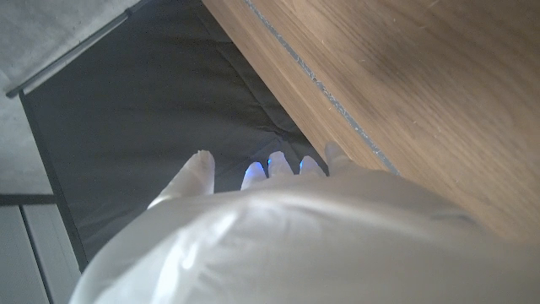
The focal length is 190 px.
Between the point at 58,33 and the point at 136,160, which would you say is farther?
the point at 58,33

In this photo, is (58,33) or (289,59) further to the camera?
(58,33)

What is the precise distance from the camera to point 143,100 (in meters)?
0.689

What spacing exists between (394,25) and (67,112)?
3.443 ft

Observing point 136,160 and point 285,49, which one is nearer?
point 285,49

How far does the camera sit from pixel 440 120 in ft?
0.556

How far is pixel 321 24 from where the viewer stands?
9.11 inches

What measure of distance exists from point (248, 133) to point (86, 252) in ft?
2.118

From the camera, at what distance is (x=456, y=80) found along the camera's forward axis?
14.1cm

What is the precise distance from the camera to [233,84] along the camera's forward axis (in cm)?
65.1

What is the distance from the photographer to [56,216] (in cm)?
65.5

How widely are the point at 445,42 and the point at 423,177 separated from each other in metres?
0.153

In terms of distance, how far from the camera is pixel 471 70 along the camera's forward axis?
0.425 ft

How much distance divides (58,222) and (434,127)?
40.31 inches

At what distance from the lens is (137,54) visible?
0.731 meters

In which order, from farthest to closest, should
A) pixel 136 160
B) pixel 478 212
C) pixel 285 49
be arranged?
pixel 136 160 → pixel 285 49 → pixel 478 212

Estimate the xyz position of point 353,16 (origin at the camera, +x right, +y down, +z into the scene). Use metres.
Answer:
(0.087, -0.127, 0.186)

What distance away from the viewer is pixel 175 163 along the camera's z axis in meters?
0.628

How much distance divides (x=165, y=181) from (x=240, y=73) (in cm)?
41.8

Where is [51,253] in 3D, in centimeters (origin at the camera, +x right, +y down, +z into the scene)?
(-127.6, 53.1, 112.1)

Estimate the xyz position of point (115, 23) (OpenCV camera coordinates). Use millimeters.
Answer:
(-636, -519, 793)

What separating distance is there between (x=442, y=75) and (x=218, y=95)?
60.4 cm

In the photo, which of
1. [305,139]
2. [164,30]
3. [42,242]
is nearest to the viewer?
[305,139]
